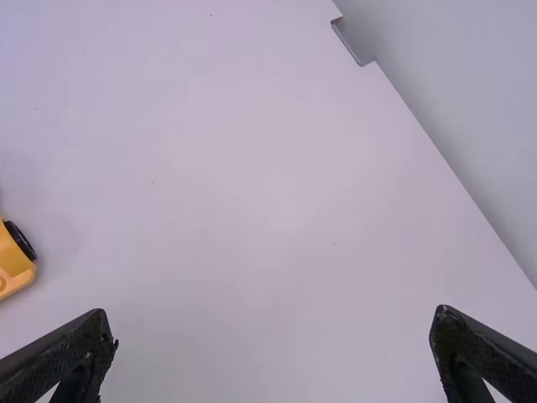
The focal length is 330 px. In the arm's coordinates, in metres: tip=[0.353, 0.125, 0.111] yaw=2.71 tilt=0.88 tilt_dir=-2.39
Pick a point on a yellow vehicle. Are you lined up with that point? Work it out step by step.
Yellow vehicle: at (13, 261)
Spot straight below the gripper: (182, 325)
Offset right in the picture ~ -0.095 m
Offset up in the picture ~ 0.032 m
Picture right, in the arm's axes = (cos(yaw), sin(yaw)) = (cos(2.71), sin(2.71)) = (-0.908, 0.418)
Picture up, in the arm's axes = (-sin(yaw), cos(yaw)) = (-0.418, -0.908)
Move = offset right * picture right + offset up * picture up = -0.095 * (-0.908, 0.418) + 0.032 * (-0.418, -0.908) = (0.073, -0.069) m
Goal = tip + move = (0.353, 0.125) + (0.073, -0.069) = (0.426, 0.056) m
Length of the move = sqrt(0.073**2 + (-0.069)**2) = 0.100 m
Lined up (within 0.02 m)? 0.100 >= 0.02, so no
